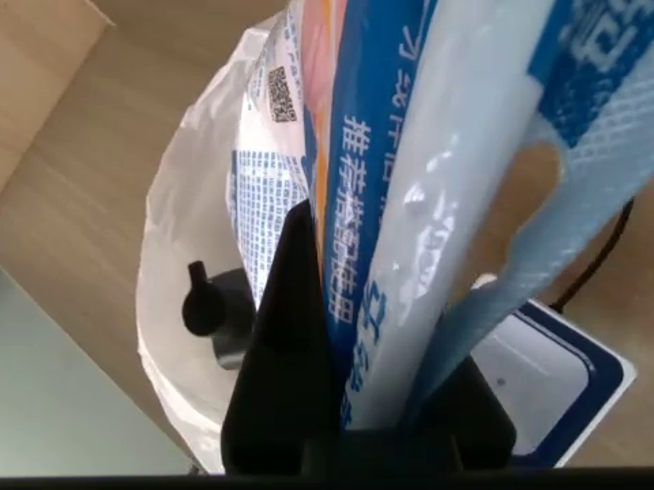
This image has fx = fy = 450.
Please give distance of the spot at pixel 141,132 from the spot at pixel 23,95. (Unit: m)
Answer: Approximately 0.164 metres
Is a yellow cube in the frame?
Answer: No
is there a QR code here
Answer: Yes
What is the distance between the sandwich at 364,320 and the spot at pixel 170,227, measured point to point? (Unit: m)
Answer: No sandwich visible
